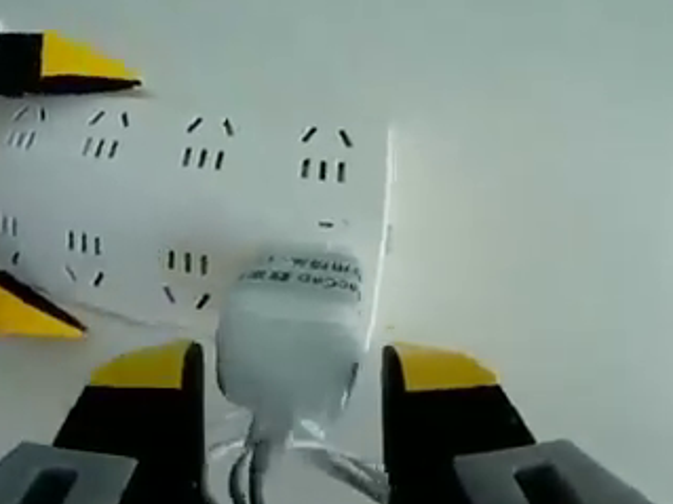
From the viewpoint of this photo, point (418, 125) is 19.1 centimetres away.
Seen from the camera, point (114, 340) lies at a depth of 18.5 centimetres.
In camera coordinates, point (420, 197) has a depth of 19.0 centimetres.
